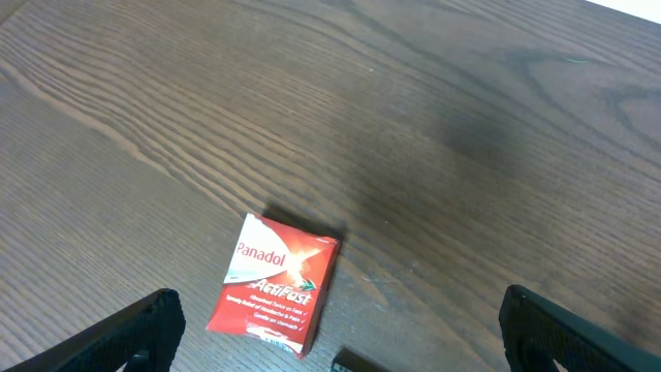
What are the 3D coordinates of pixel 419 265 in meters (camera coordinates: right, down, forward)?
(0.068, 0.061, 0.262)

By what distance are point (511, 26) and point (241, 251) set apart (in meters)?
0.328

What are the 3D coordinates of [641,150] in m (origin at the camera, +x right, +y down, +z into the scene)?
(0.258, -0.030, 0.278)

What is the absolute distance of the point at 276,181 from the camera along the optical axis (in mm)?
293

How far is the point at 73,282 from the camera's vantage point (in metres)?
0.278

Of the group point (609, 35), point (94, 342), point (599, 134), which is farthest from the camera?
point (609, 35)

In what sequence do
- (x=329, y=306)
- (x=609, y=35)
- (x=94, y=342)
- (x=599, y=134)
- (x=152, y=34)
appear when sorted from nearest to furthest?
1. (x=94, y=342)
2. (x=329, y=306)
3. (x=599, y=134)
4. (x=609, y=35)
5. (x=152, y=34)

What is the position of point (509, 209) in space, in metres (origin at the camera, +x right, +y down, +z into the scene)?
(0.143, 0.018, 0.271)

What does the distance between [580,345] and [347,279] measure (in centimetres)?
20.5

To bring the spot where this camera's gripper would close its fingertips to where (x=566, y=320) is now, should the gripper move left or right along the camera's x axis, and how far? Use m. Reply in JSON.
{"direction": "right", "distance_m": 0.051}

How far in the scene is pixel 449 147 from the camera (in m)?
0.291

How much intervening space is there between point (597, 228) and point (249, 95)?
31.9 cm

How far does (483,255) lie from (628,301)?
10.5 centimetres

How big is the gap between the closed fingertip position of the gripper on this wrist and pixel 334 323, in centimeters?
17.3

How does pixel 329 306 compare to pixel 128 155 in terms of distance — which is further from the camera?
pixel 128 155

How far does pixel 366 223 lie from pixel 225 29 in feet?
0.833

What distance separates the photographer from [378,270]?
26.3cm

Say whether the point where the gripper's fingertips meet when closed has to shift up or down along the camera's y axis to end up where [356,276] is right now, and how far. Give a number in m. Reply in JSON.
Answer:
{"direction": "down", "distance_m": 0.036}

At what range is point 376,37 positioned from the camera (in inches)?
13.16

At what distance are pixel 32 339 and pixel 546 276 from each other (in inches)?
15.99

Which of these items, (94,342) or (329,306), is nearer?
(94,342)

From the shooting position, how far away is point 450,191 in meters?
0.279

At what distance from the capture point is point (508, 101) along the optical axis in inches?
11.86

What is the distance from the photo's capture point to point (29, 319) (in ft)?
0.887

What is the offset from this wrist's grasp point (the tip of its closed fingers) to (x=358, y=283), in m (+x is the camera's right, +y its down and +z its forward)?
(0.021, 0.042, 0.166)

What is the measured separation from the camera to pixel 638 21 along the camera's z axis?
31.8cm

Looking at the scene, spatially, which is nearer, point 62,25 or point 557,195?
point 557,195
